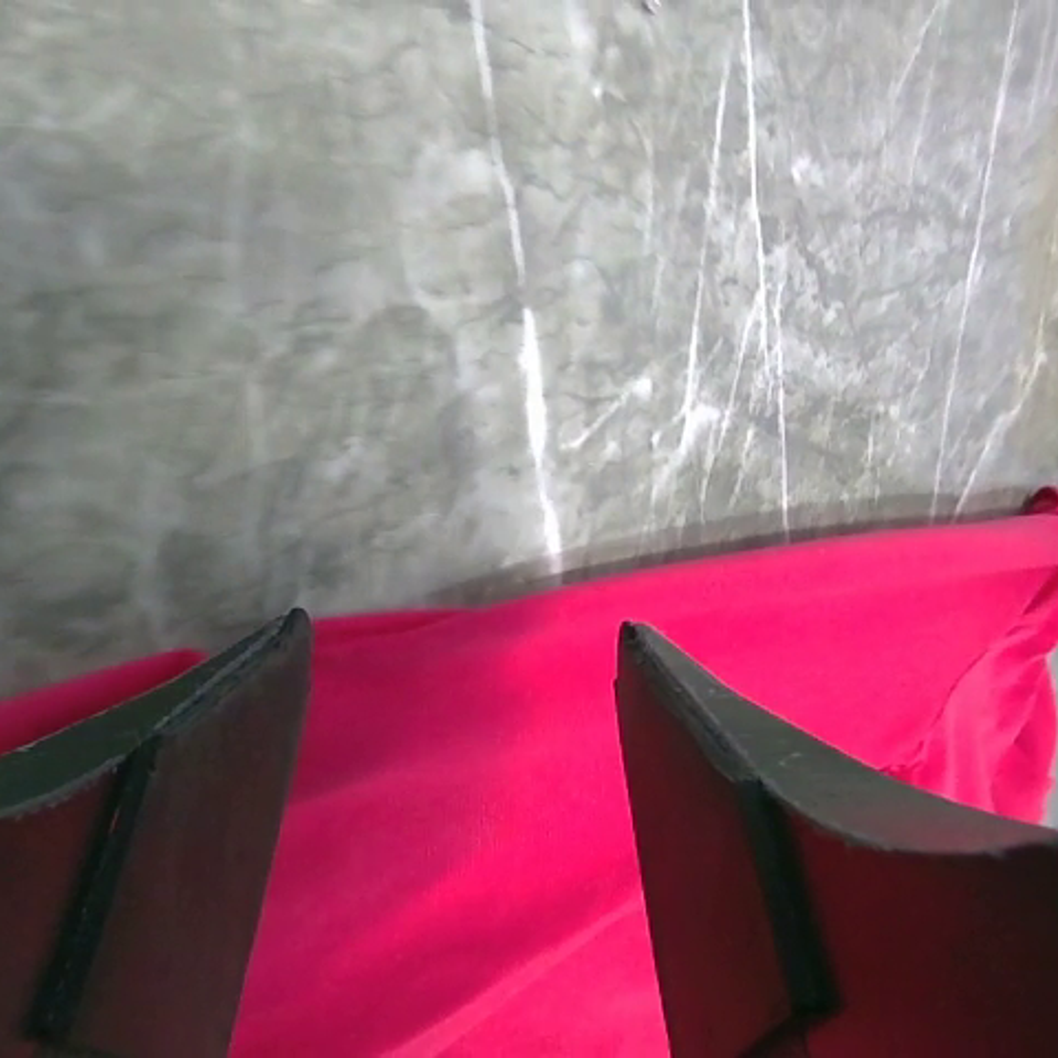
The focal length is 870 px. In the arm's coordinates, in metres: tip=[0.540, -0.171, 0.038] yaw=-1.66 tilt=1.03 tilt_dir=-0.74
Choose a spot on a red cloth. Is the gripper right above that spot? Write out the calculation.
Red cloth: pixel (455, 913)
Spot straight below the gripper: (373, 615)
Offset right in the picture ≈ 0.020 m
Offset up in the picture ≈ -0.069 m
Picture right, in the arm's axes = (cos(yaw), sin(yaw)) = (cos(-1.66), sin(-1.66)) = (-0.089, -0.996)
Picture up, in the arm's axes = (-sin(yaw), cos(yaw)) = (0.996, -0.089)
Move = offset right · picture right + offset up · picture up = 0.020 · (-0.089, -0.996) + (-0.069) · (0.996, -0.089) = (-0.071, -0.014) m
New position = tip + move = (0.540, -0.171) + (-0.071, -0.014) = (0.469, -0.185) m
Length of the move = √((-0.071)² + (-0.014)²) = 0.072 m
Lined up (within 0.02 m)? 0.072 ≥ 0.02, so no
